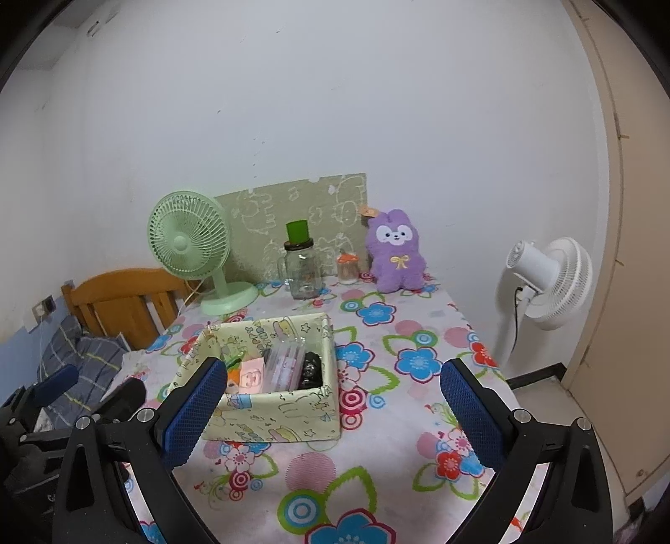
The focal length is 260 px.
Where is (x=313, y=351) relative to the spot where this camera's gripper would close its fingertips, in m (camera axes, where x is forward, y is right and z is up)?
(0.234, -0.029, -0.057)

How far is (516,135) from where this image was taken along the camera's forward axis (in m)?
0.548

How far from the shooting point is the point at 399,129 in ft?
1.901

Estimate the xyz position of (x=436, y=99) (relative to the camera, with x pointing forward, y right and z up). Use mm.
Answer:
(532, 284, 517)

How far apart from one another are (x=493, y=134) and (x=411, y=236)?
43.8 cm

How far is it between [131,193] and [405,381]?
37.97 inches

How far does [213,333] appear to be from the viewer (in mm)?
366

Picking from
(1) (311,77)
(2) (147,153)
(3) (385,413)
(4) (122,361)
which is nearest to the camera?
(3) (385,413)

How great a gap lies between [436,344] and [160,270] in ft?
2.728

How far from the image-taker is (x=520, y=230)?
67.3cm

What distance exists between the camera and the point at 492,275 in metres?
0.740

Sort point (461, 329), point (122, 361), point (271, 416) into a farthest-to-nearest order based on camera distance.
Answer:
point (122, 361) > point (461, 329) > point (271, 416)

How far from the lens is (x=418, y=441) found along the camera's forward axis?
253mm

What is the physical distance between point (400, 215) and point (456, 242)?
0.682 feet

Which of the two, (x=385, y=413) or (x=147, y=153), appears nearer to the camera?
(x=385, y=413)

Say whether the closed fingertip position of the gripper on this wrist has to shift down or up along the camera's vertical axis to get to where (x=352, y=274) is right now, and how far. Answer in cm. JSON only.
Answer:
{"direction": "up", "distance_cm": 6.8}

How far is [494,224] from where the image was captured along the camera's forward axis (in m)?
0.673

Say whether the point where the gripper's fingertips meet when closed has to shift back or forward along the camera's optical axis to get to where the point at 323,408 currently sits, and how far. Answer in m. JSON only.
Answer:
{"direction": "forward", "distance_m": 0.112}

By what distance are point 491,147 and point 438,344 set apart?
24.05 inches

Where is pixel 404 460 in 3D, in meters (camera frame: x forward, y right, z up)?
(0.233, 0.080, -0.194)

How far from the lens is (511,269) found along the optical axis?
1.965ft

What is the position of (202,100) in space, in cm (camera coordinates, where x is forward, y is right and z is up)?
(53.3, -38.1, 54.4)

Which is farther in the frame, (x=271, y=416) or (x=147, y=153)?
(x=147, y=153)

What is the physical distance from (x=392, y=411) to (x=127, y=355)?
833 mm

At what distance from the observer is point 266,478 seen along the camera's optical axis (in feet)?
0.748

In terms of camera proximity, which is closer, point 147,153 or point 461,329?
point 461,329

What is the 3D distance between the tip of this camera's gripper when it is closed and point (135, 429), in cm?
9.9
